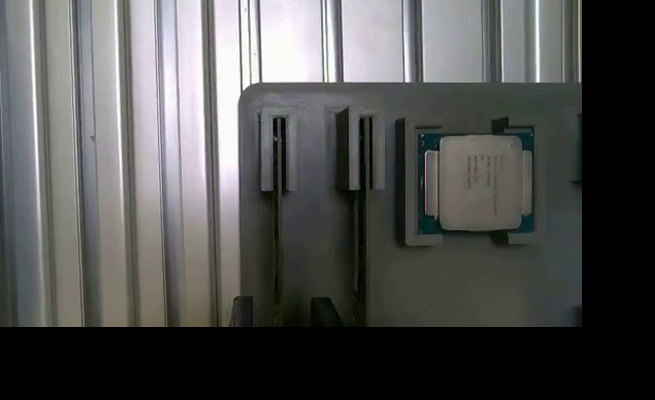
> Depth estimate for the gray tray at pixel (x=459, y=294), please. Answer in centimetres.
Around 19.2 centimeters.
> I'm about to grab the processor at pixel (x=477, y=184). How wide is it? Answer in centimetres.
Around 5.1 centimeters.
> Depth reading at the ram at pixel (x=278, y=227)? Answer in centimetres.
Around 18.6 centimeters.
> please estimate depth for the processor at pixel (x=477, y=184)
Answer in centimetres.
Around 17.7 centimeters.
